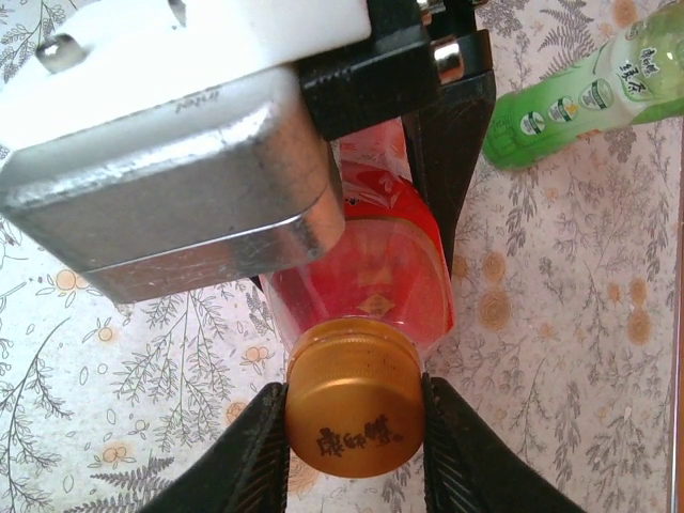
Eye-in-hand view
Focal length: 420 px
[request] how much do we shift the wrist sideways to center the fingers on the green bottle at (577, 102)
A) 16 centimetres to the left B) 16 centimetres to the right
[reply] B) 16 centimetres to the right
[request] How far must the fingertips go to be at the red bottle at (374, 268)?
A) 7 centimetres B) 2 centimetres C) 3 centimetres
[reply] C) 3 centimetres
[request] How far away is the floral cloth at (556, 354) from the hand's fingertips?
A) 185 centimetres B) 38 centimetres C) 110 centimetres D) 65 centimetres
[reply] B) 38 centimetres
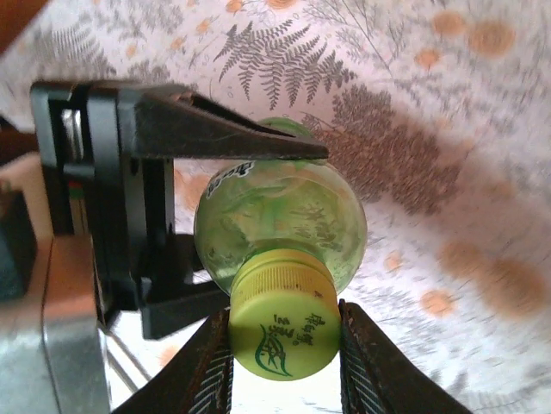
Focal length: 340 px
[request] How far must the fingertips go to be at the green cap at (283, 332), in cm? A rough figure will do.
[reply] 1 centimetre
